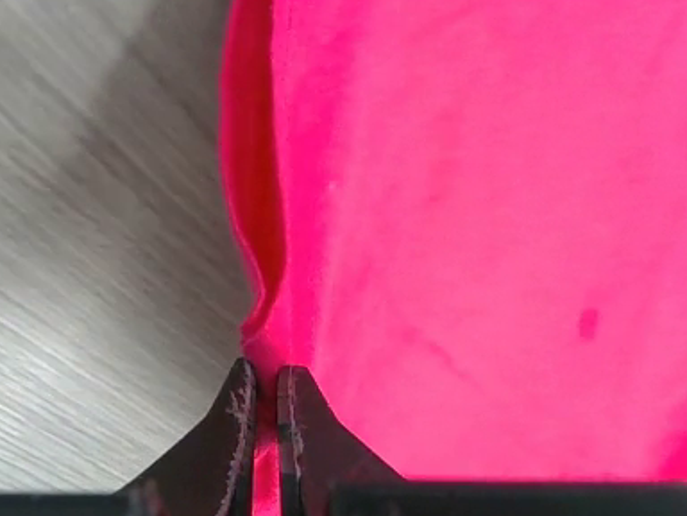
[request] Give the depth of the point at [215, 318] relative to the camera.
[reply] 24.9 centimeters
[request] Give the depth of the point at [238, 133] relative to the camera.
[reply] 22.3 centimeters
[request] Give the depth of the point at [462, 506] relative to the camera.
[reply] 3.4 centimeters
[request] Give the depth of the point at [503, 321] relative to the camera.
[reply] 34.0 centimeters
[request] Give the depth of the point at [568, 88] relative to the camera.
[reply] 31.6 centimeters
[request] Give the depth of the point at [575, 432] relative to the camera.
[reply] 40.1 centimeters
